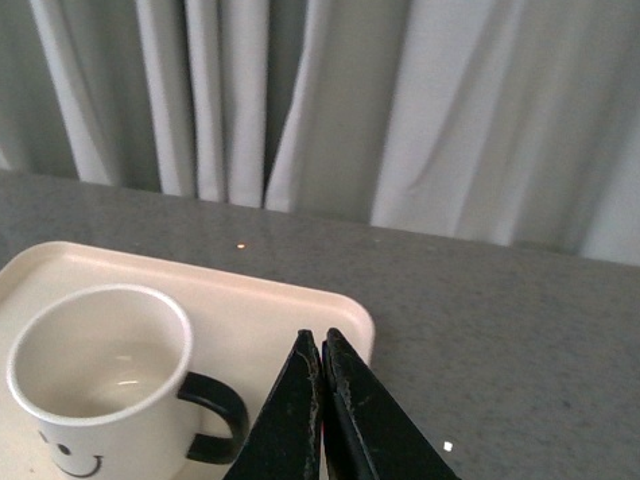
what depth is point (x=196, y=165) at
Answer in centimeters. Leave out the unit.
55.5
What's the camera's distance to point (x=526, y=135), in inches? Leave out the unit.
17.4
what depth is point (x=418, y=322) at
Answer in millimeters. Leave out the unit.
432
